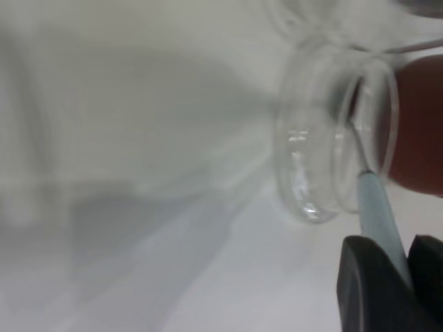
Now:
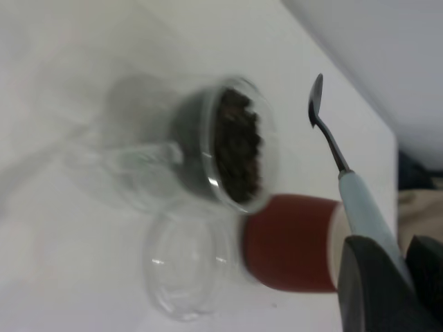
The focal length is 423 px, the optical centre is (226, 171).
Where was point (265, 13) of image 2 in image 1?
out of view
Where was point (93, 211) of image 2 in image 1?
[212, 12]
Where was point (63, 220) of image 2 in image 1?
[164, 11]
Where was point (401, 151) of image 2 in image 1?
out of view
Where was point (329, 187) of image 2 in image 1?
out of view
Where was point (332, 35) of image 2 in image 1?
out of view
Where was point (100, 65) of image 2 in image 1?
out of view
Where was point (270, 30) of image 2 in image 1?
out of view
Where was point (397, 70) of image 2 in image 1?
out of view
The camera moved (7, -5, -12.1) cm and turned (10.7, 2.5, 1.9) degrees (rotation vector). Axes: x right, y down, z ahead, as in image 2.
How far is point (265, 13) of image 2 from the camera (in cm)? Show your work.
Same point in image 1: out of view, so can't triangulate
Depth ≈ 45.3 cm
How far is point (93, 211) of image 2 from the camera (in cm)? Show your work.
Same point in image 1: (212, 12)
Lens distortion: small
With the camera's turn undone = (212, 12) rotated by (-10.7, -2.5, -1.9) degrees = (191, 98)
Disparity in y = 98 - 211 = -113 px
Pixels from centre = 98 - 171 = -73 px
Depth = (focal length · move down - pixels from centre · move ahead) / disparity = (423 · (-5) - (-73) · (-12.1)) / (-113) = (-2115 - 883.3) / (-113) = -2998.3 / (-113) = 26.5 cm
